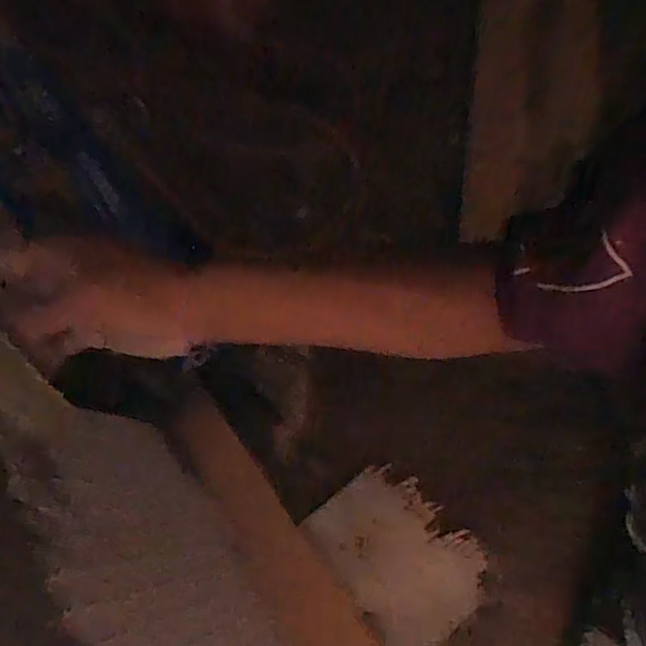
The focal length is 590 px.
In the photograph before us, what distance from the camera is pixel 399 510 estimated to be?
0.600 metres

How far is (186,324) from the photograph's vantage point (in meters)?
0.360

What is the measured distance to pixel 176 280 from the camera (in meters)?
0.351

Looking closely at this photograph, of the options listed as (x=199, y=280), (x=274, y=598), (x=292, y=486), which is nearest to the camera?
(x=199, y=280)

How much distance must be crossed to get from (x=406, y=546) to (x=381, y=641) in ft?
0.299

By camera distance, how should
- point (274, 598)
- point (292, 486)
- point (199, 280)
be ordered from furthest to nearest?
point (292, 486), point (274, 598), point (199, 280)

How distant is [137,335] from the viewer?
35.3cm

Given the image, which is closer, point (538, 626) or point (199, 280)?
point (199, 280)

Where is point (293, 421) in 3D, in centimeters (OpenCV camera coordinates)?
(-3.3, 10.9, 64.2)

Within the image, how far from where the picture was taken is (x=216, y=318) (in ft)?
1.195

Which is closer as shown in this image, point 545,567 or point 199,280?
point 199,280

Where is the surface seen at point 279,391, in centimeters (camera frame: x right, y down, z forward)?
(-4.8, 7.6, 64.4)

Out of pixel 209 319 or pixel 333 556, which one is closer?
pixel 209 319

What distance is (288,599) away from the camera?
561 millimetres

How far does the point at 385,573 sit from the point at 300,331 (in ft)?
1.058

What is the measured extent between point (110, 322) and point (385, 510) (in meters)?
0.372

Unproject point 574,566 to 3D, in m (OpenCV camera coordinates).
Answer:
(0.251, 0.243, 0.583)

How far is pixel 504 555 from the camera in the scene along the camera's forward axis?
587 mm

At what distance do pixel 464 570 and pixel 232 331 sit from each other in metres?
0.378

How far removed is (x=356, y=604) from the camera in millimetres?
568

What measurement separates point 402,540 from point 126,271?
40.5 centimetres

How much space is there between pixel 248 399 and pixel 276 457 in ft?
0.229

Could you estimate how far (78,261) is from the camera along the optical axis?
0.327 metres
